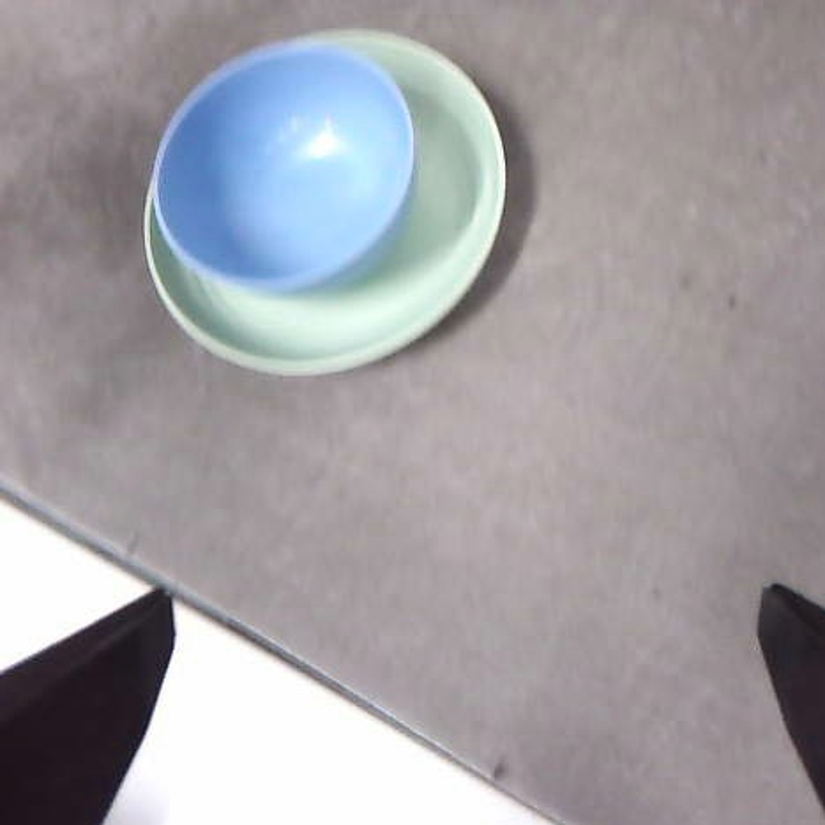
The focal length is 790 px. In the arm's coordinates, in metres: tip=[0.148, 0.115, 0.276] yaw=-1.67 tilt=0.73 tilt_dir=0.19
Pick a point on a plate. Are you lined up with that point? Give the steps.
Plate: pixel (320, 331)
Going straight down, the gripper lands at: (604, 662)
Offset right in the picture ≈ -0.139 m
Offset up in the picture ≈ 0.168 m
Picture right, in the arm's axes = (cos(yaw), sin(yaw)) = (cos(-1.67), sin(-1.67)) = (-0.099, -0.995)
Picture up, in the arm's axes = (-sin(yaw), cos(yaw)) = (0.995, -0.099)
Move = offset right × picture right + offset up × picture up = -0.139 × (-0.099, -0.995) + 0.168 × (0.995, -0.099) = (0.181, 0.122) m
New position = tip + move = (0.148, 0.115) + (0.181, 0.122) = (0.329, 0.237) m
Distance to move = √(0.181² + 0.122²) = 0.218 m
Lined up (within 0.02 m)? 0.218 ≥ 0.02, so no
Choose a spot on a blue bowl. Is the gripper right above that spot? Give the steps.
Blue bowl: pixel (285, 158)
Going straight down, the gripper lands at: (604, 662)
Offset right in the picture ≈ -0.157 m
Offset up in the picture ≈ 0.262 m
Picture right, in the arm's axes = (cos(yaw), sin(yaw)) = (cos(-1.67), sin(-1.67)) = (-0.099, -0.995)
Picture up, in the arm's axes = (-sin(yaw), cos(yaw)) = (0.995, -0.099)
Move = offset right × picture right + offset up × picture up = -0.157 × (-0.099, -0.995) + 0.262 × (0.995, -0.099) = (0.276, 0.130) m
New position = tip + move = (0.148, 0.115) + (0.276, 0.130) = (0.424, 0.245) m
Distance to move = √(0.276² + 0.130²) = 0.305 m
Lined up (within 0.02 m)? 0.305 ≥ 0.02, so no
